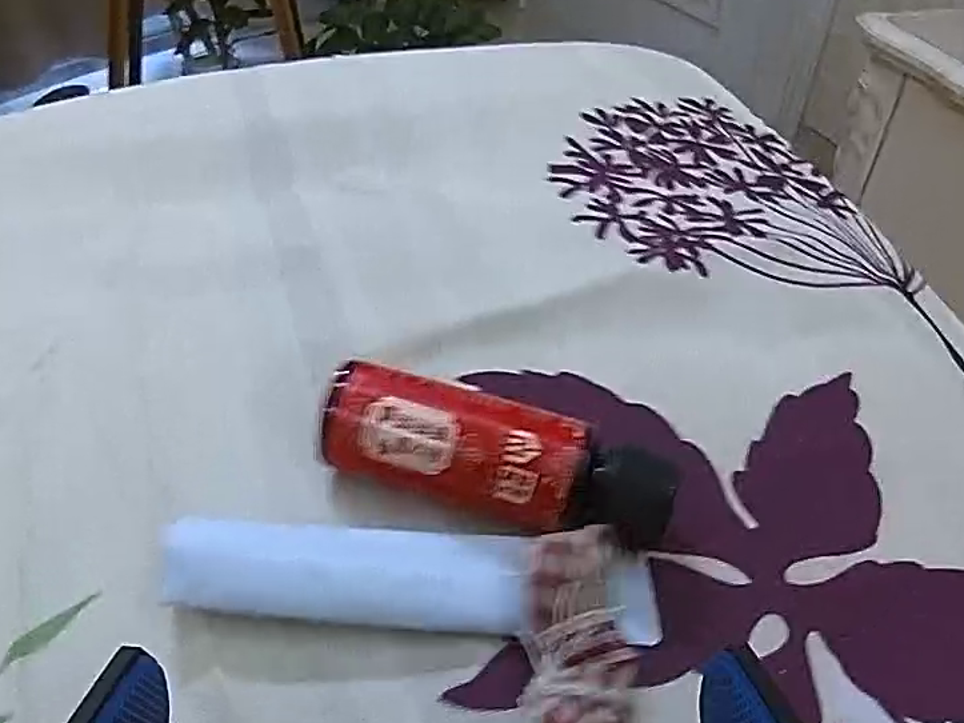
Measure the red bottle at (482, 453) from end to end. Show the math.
True size ≈ 7.1 cm
Endpoints: (325, 405), (671, 512)
Size in pixels = √((671 − 325)² + (512 − 405)²) = 362 px
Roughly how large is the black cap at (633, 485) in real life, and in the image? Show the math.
True size ≈ 1.9 cm
Endpoints: (620, 541), (642, 448)
Size in pixels = √((642 − 620)² + (541 − 448)²) = 96 px
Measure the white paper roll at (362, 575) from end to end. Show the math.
True size ≈ 6.7 cm
Endpoints: (162, 561), (524, 587)
Size in pixels = √((524 − 162)² + (587 − 561)²) = 363 px
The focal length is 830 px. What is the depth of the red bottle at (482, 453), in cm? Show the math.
Distance = focal length × true size / size in pixels = 830 × 7.1 / 362 = 16.3 cm
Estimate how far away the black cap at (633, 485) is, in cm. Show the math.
Distance = focal length × true size / size in pixels = 830 × 1.9 / 96 = 16.4 cm
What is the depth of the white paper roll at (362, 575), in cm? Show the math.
Distance = focal length × true size / size in pixels = 830 × 6.7 / 363 = 15.3 cm
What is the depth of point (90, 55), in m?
1.484
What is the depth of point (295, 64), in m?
0.298
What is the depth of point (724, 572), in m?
0.163
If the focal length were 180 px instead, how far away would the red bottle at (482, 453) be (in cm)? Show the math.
Distance = focal length × true size / size in pixels = 180 × 7.1 / 362 = 3.5 cm
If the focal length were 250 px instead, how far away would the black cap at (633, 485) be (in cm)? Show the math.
Distance = focal length × true size / size in pixels = 250 × 1.9 / 96 = 4.9 cm
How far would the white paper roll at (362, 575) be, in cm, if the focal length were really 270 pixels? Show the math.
Distance = focal length × true size / size in pixels = 270 × 6.7 / 363 = 5.0 cm
